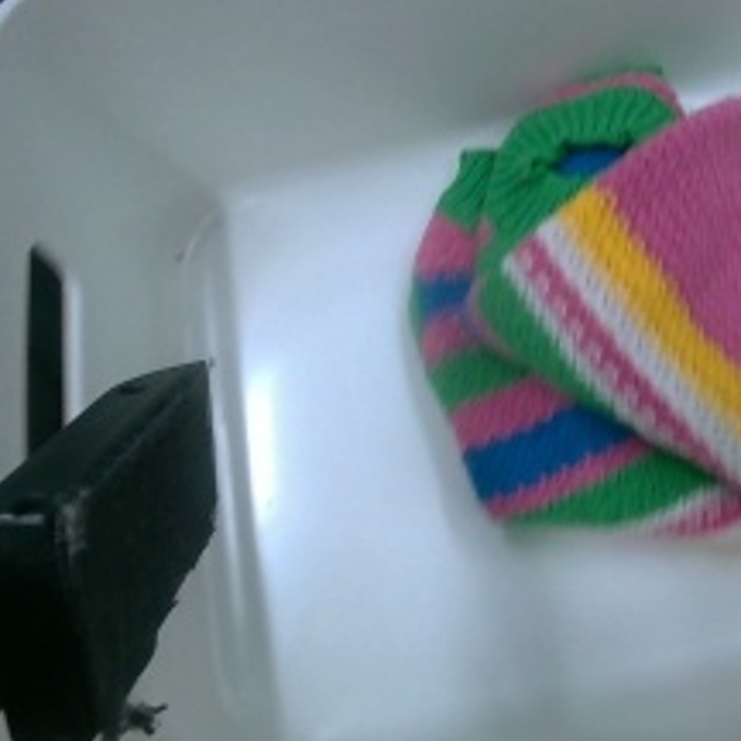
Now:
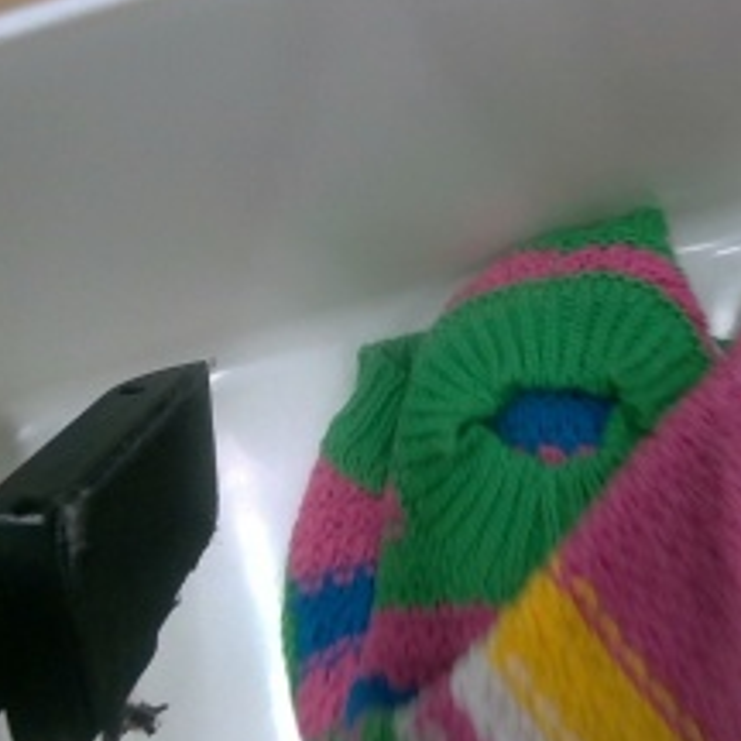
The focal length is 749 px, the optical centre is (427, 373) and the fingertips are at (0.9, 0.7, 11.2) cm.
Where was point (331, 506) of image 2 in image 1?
[443, 238]
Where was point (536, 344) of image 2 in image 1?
[579, 122]
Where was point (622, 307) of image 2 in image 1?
[633, 98]
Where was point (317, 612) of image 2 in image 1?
[434, 292]
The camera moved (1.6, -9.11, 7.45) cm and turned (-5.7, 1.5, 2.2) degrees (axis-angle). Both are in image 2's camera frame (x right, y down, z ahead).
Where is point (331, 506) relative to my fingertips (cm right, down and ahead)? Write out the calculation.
In image 1: (443, 238)
Lens distortion: small
With the camera's turn undone = (443, 238) rotated by (5.7, -1.5, -2.2) degrees = (417, 159)
Shift in y = 159 - 506 = -347 px
Pixels from centre = 159 - 373 = -214 px
Depth = (focal length × move down - pixels from centre × move ahead) / shift = (749 × (-9.11) - (-214) × 7.45) / (-347) = (-6823.39 - (-1594.3)) / (-347) = -5229.09 / (-347) = 15.1 cm
Right of the camera = (x - centre x) × depth / focal length = (331 - 427) × 15.1 / 749 = -1.9 cm
Down from the camera = (y - centre y) × depth / focal length = (506 - 373) × 15.1 / 749 = 2.7 cm
From the fingertips = (right, down, depth) - fingertips = (-1.9, 2.7, 15.1) - (0.9, 0.7, 11.2) = (-2.8, 2.0, 3.9) cm
Between the fingers? no
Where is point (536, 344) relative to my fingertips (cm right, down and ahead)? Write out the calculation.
In image 1: (579, 122)
Lens distortion: small
With the camera's turn undone = (579, 122) rotated by (5.7, -1.5, -2.2) degrees = (553, 32)
Shift in y = 32 - 344 = -312 px
Pixels from centre = 32 - 373 = -341 px
Depth = (focal length × move down - pixels from centre × move ahead) / shift = (749 × (-9.11) - (-341) × 7.45) / (-312) = (-6823.39 - (-2540.45)) / (-312) = -4282.94 / (-312) = 13.7 cm
Right of the camera = (x - centre x) × depth / focal length = (536 - 427) × 13.7 / 749 = 2.0 cm
Down from the camera = (y - centre y) × depth / focal length = (344 - 373) × 13.7 / 749 = -0.5 cm
From the fingertips = (right, down, depth) - fingertips = (2.0, -0.5, 13.7) - (0.9, 0.7, 11.2) = (1.1, -1.2, 2.5) cm
Between the fingers? no
